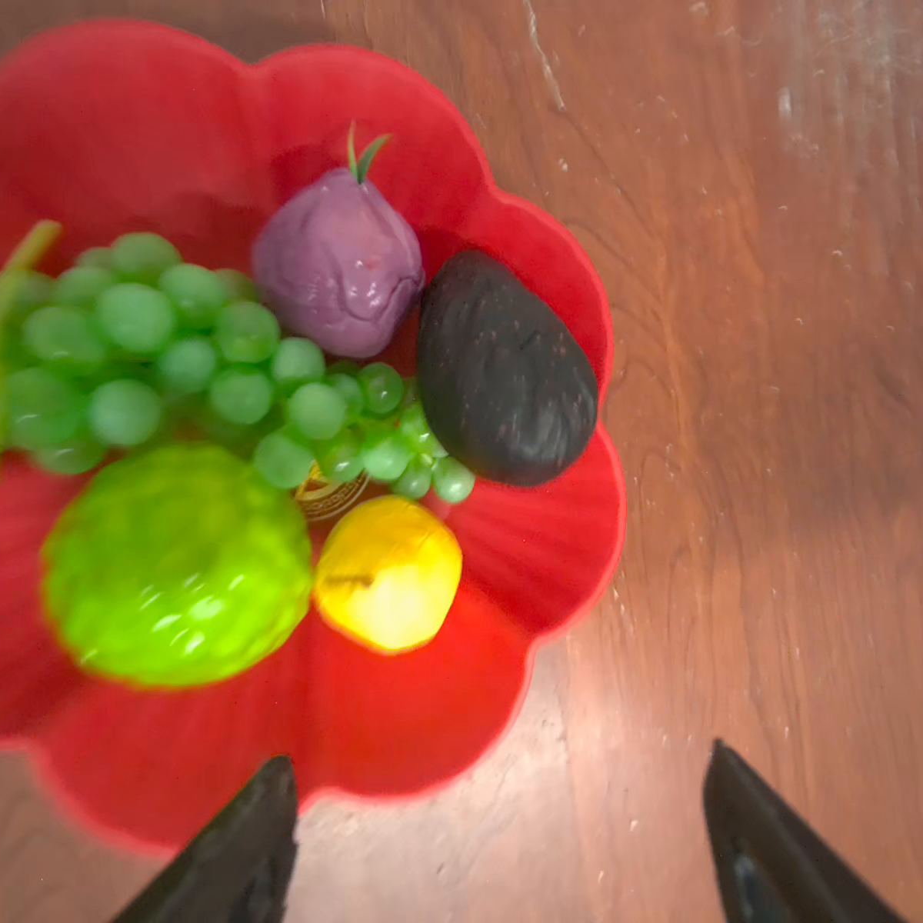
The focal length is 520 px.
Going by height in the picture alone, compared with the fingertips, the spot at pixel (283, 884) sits lower.
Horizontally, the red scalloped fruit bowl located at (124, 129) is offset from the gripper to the left.
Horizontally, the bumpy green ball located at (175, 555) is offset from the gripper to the left.
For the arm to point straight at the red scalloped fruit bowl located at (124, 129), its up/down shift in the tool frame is 10.6 cm up.
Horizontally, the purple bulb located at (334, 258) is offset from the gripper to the left.
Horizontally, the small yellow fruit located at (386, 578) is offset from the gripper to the left.
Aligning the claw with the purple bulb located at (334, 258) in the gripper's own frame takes 5.4 cm left and 7.1 cm up.
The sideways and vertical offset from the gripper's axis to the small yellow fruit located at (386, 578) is 4.1 cm left and 2.5 cm down.
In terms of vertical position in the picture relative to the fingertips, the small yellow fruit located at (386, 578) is further up.
